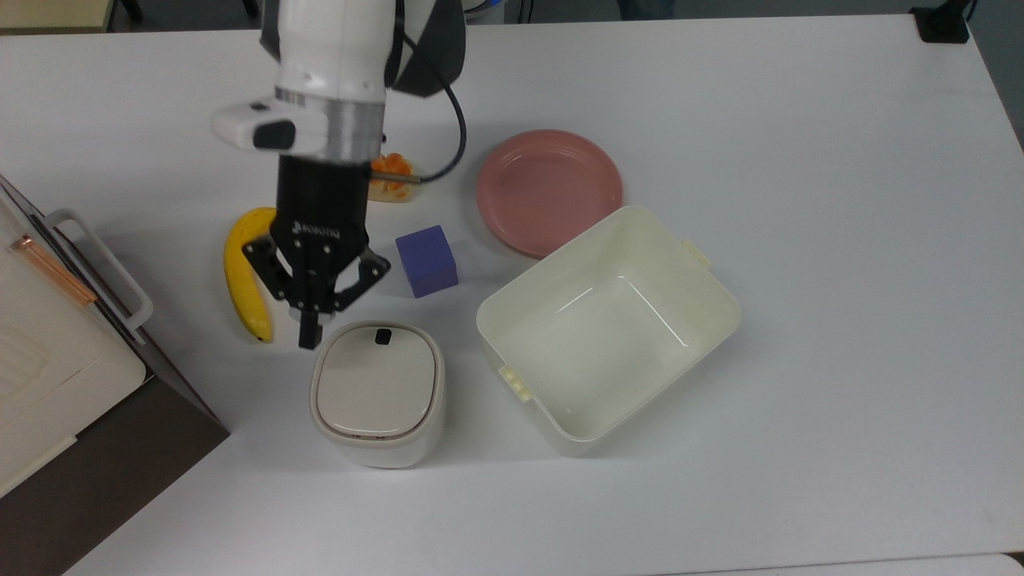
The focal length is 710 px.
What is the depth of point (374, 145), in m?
0.586
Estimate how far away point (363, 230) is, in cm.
61.9
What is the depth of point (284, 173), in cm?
58.3
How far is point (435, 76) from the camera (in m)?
0.656
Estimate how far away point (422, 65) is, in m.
0.646
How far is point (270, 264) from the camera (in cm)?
62.5
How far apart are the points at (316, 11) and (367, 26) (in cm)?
3.8
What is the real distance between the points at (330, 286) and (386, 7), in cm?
23.7
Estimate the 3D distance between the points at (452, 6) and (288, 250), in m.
0.263
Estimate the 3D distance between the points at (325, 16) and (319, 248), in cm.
19.1
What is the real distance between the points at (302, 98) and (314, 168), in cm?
5.5
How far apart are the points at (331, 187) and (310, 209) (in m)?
0.025
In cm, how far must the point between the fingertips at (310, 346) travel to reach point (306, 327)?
2.5
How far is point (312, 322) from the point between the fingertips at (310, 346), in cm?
3.1
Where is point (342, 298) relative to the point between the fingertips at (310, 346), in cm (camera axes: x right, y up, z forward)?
3.6, 4.5, -2.9
